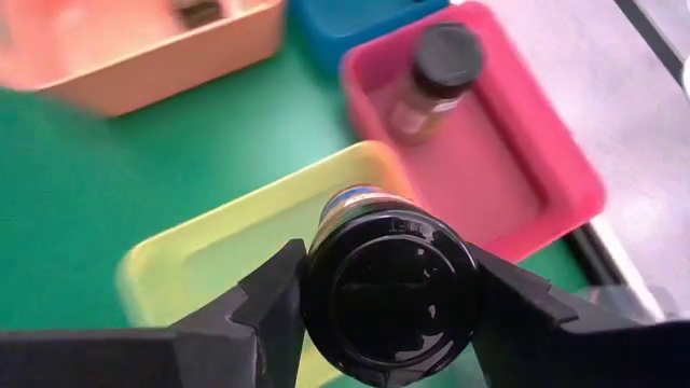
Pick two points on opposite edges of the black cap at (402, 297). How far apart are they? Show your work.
True span ≈ 4.3 cm
Opposite edges: (309, 263), (475, 324)
Span in pixels = √((475 − 309)² + (324 − 263)²) = 177 px
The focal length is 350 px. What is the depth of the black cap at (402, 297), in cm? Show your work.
Depth = focal length × true span / span in pixels = 350 × 4.3 / 177 = 8.5 cm
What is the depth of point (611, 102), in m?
1.30
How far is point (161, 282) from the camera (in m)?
0.25
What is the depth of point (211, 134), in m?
0.30
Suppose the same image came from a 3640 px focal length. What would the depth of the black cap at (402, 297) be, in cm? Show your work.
Depth = focal length × true span / span in pixels = 3640 × 4.3 / 177 = 88.4 cm
